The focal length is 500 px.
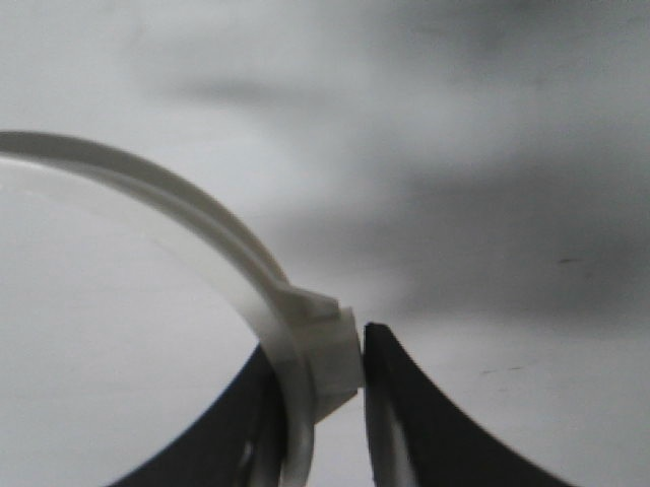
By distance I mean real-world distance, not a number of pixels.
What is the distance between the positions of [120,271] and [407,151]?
0.387ft

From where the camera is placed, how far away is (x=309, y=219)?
18.3cm

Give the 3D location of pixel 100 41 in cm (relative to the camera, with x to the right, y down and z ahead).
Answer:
(-7.3, -6.2, 16.5)

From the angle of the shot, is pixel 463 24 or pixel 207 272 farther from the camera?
pixel 463 24

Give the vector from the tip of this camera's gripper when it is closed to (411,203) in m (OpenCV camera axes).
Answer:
(0.029, -0.042, 0.062)

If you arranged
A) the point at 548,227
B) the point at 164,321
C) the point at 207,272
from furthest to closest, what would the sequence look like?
the point at 164,321 → the point at 548,227 → the point at 207,272

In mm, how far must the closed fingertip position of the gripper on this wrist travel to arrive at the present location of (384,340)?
18

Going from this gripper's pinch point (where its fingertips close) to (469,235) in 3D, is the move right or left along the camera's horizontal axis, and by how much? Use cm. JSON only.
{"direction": "right", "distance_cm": 5.1}

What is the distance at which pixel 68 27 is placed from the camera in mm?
164

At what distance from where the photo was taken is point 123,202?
0.269 ft

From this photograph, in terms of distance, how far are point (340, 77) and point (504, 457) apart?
128 millimetres

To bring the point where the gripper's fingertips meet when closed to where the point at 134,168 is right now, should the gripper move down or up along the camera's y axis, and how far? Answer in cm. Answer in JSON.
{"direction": "up", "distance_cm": 4.3}

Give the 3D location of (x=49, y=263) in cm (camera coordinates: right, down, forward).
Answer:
(-10.5, 1.2, 19.5)

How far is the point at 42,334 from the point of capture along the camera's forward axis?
0.21 m

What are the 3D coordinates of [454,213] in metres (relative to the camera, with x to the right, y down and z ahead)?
(0.047, -0.006, 0.179)

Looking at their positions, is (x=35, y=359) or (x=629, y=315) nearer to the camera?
(x=629, y=315)

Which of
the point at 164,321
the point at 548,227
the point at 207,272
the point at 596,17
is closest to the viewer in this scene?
the point at 207,272

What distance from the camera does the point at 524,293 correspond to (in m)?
0.19

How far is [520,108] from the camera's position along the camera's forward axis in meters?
0.17

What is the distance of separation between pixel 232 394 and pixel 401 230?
0.362ft

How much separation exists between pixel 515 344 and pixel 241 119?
0.439 ft

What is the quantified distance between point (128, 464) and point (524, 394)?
6.92 inches

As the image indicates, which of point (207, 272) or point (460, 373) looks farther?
point (460, 373)

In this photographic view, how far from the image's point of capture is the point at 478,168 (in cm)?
17.3

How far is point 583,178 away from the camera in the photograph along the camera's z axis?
0.17 meters

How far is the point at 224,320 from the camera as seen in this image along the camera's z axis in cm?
20.0
